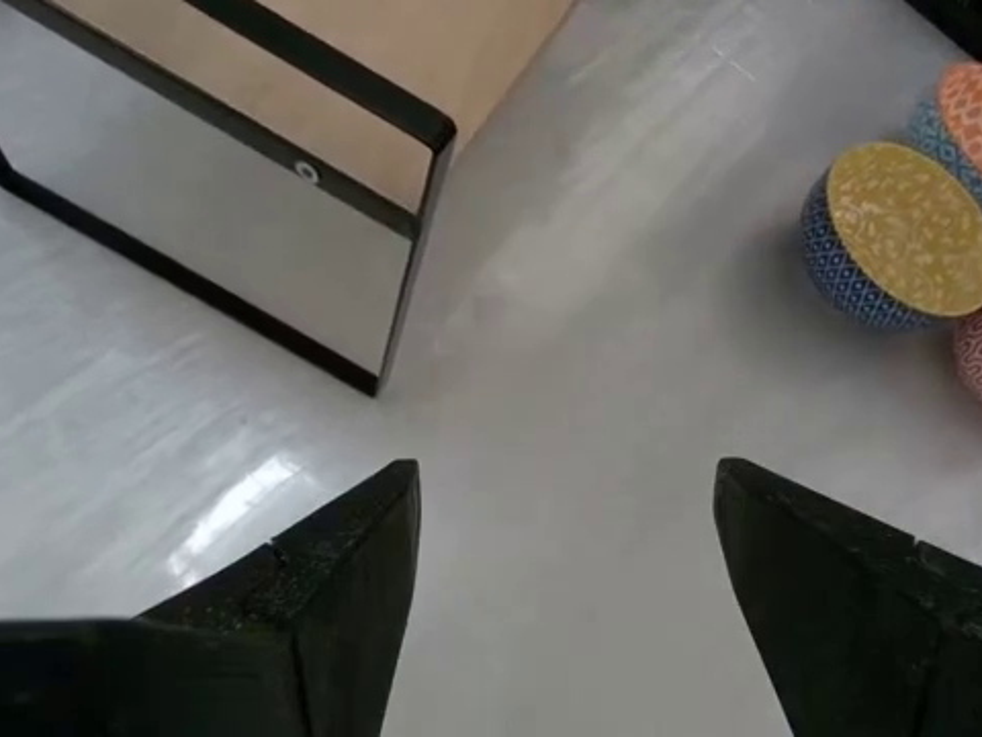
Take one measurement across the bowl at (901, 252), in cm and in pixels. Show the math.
Physical size: about 11.7 cm
Opposite edges: (821, 179), (974, 310)
Apparent size = sqrt((974 - 821)^2 + (310 - 179)^2) = 201 px
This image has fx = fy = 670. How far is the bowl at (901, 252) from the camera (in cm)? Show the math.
Distance = focal length * physical size / apparent size = 670 * 11.7 / 201 = 39.0 cm
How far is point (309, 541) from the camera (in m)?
0.075
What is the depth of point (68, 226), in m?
0.307
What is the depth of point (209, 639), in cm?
4.6
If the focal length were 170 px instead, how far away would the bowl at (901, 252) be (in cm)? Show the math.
Distance = focal length * physical size / apparent size = 170 * 11.7 / 201 = 9.9 cm
